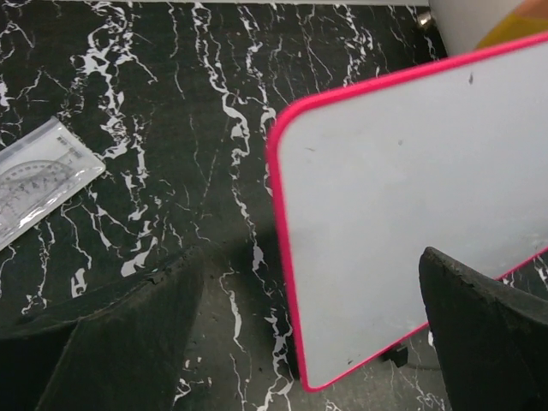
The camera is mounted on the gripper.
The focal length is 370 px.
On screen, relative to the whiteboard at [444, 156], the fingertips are lower.
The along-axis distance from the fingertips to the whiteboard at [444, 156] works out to 0.113 meters.
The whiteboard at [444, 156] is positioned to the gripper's right.
